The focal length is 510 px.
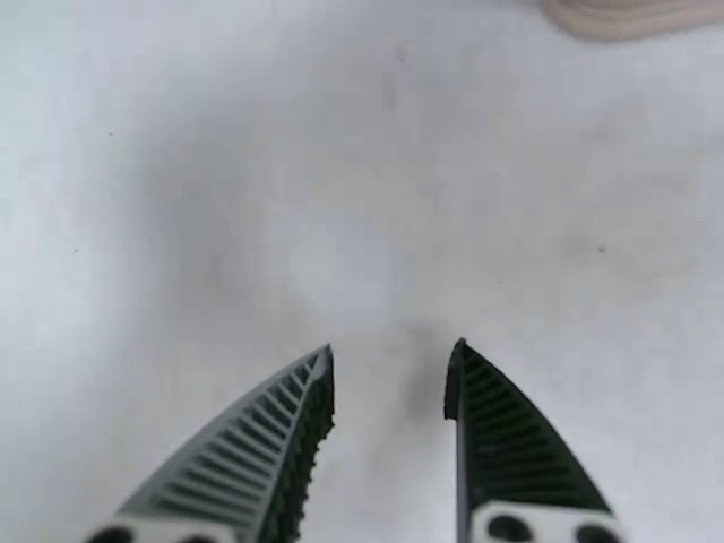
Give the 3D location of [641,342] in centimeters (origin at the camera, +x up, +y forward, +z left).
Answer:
(-2.2, 15.9, -8.7)

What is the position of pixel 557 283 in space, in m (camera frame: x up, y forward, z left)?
(-0.004, 0.168, -0.064)

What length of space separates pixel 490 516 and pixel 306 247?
134 mm

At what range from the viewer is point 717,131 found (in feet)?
0.514

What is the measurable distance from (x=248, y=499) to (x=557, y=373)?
11.5 cm

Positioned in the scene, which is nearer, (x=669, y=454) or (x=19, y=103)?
(x=669, y=454)

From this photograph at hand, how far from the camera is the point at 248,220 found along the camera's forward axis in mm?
208

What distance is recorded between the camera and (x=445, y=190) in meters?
0.183

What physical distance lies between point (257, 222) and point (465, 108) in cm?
9.1

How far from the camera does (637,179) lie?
6.41 inches

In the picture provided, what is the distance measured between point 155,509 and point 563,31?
181 mm

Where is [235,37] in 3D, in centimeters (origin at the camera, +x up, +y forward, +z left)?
(9.8, 21.5, 5.3)

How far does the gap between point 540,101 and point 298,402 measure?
131 millimetres

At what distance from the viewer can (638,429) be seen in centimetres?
15.7

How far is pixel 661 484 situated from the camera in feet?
0.504

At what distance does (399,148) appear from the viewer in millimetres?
190

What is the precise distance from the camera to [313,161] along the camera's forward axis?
0.200 meters

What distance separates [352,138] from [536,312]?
0.093m

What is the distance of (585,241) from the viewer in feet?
0.545

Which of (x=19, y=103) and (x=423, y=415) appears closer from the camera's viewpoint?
(x=423, y=415)
